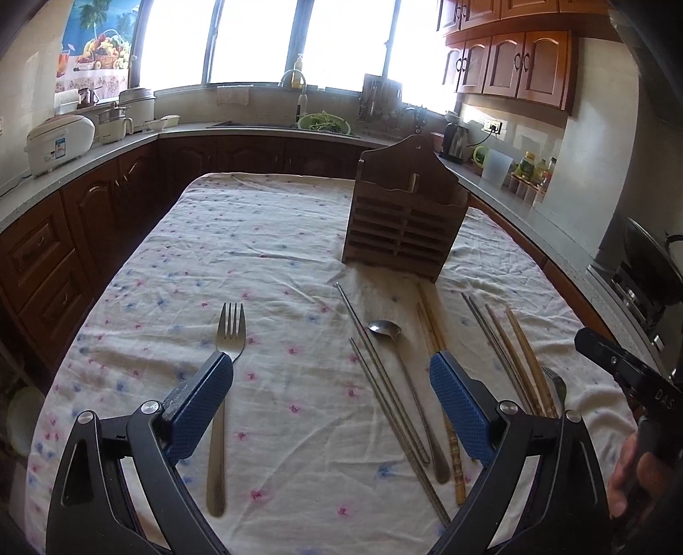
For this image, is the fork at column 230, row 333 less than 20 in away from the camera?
Yes
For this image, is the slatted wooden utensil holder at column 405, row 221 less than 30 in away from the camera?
Yes
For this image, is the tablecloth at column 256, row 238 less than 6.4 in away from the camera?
No
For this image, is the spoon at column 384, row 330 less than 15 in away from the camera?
Yes
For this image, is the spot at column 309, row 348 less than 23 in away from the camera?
Yes
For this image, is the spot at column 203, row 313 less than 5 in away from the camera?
No
